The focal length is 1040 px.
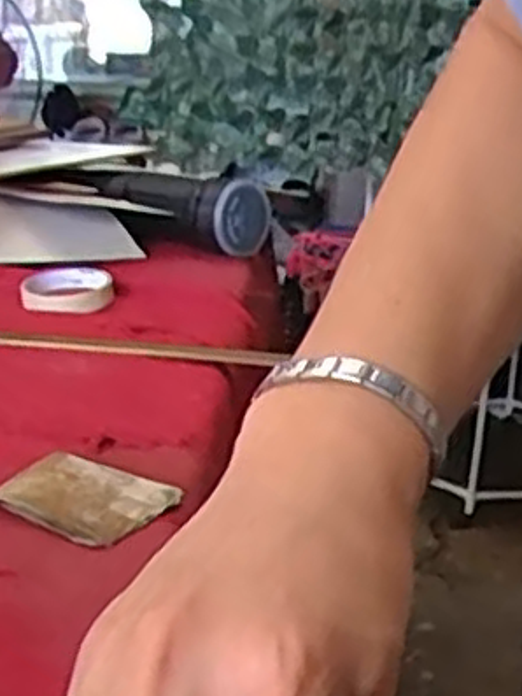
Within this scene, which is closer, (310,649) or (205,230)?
(310,649)

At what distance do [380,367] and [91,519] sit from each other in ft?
0.920

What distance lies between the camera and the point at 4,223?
117.9cm

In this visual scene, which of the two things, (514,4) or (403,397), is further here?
(514,4)

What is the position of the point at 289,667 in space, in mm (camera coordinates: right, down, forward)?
(6, 65, 208)

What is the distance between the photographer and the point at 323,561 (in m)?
0.242

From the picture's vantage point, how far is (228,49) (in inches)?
82.13

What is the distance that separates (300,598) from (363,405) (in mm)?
80

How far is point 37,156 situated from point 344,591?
1.181 m

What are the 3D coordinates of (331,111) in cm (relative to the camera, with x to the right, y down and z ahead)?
(14.0, -45.6, 208.3)

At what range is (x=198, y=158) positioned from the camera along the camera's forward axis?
214.4 cm

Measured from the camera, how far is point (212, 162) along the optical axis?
2135 mm

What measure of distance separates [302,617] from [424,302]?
13.6cm

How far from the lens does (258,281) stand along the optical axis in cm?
123.0

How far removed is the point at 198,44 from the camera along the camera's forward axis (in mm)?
2091

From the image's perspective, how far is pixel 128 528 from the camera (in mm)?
536

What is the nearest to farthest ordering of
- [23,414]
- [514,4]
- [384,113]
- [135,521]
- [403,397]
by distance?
[403,397] → [514,4] → [135,521] → [23,414] → [384,113]

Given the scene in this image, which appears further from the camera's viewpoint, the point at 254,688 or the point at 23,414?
the point at 23,414

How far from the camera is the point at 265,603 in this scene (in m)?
0.223

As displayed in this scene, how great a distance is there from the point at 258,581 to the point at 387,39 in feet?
6.367

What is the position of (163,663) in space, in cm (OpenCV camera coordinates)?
(-2.1, 6.6, 21.5)

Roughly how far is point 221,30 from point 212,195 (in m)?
0.944

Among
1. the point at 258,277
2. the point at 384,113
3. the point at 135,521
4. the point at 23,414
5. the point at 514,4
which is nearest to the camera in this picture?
the point at 514,4
